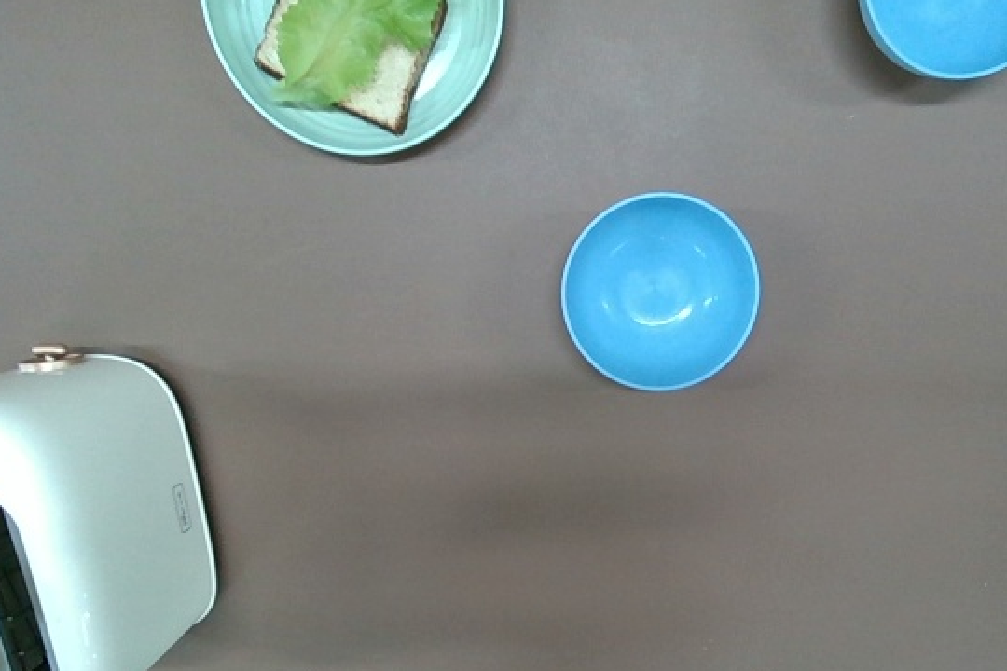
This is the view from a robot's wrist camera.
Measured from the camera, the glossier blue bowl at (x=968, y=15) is 48.2 cm away.
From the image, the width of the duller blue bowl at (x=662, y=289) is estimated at 13.5 cm.
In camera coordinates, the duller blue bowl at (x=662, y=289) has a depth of 52.8 cm.
